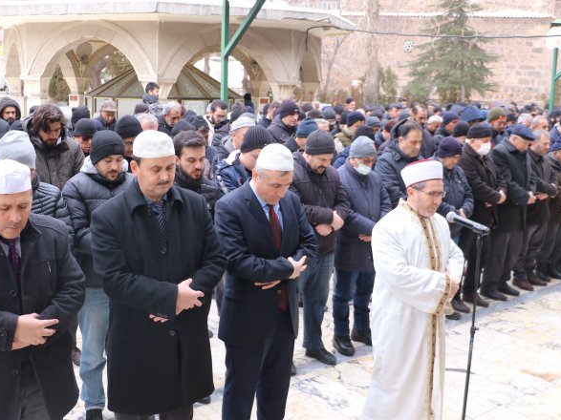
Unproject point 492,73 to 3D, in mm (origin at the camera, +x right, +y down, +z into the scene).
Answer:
(9792, -6329, 31339)

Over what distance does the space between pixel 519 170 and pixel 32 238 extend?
5572 millimetres

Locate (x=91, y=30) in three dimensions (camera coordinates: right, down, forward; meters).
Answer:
(-3.68, -3.51, 13.49)

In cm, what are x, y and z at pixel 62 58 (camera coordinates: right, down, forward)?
(-543, -378, 1732)

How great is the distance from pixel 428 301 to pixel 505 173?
3.81m

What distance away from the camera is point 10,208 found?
10.2 feet

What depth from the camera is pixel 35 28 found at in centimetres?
1397

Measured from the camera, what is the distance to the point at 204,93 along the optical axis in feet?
46.9

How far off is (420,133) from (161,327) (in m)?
3.48

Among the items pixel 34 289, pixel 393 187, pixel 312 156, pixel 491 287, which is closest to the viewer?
pixel 34 289

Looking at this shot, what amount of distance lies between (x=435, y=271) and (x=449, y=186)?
265 centimetres

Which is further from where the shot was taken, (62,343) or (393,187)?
(393,187)

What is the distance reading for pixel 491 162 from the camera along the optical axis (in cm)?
713

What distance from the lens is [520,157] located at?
7387 millimetres

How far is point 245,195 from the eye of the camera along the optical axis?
4.13 meters

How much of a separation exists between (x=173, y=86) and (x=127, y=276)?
36.8 feet

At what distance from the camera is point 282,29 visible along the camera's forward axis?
14.1m

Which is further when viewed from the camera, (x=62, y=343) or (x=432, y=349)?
(x=432, y=349)

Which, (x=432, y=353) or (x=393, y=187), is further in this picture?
(x=393, y=187)

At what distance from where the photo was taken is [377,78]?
1120 inches

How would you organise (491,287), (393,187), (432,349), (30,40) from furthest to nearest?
(30,40)
(491,287)
(393,187)
(432,349)

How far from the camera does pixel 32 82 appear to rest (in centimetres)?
1435

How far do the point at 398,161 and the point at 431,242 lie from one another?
95.0 inches
